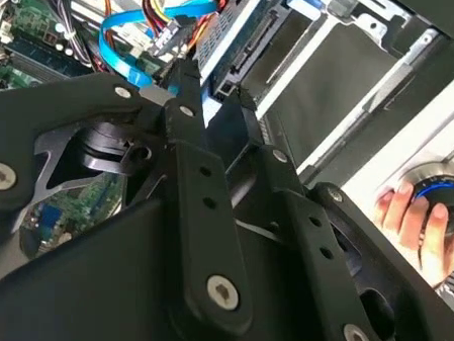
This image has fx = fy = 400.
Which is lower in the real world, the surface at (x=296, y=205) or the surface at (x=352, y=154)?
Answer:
surface at (x=352, y=154)
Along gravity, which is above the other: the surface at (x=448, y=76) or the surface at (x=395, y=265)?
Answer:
surface at (x=395, y=265)
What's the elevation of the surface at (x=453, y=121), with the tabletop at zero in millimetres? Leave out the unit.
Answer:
0
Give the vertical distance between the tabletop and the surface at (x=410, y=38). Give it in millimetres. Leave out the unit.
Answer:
172
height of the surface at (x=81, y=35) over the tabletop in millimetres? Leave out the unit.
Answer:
70
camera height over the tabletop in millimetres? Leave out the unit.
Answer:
360
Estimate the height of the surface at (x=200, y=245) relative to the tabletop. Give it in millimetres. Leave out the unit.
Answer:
311
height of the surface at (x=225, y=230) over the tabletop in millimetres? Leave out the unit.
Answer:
304
